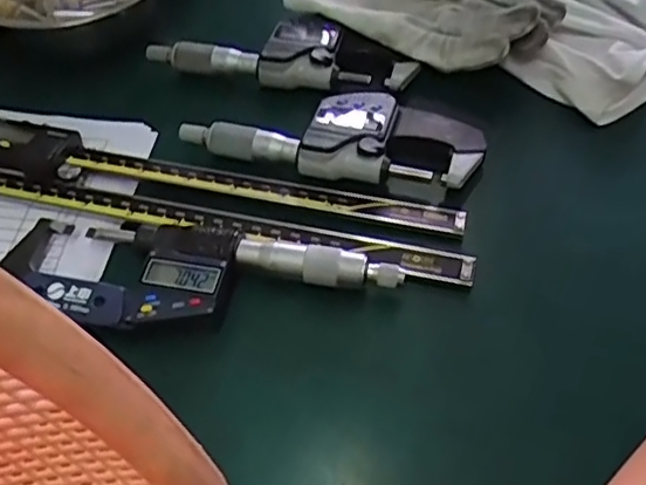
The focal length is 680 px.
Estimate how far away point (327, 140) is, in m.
0.35
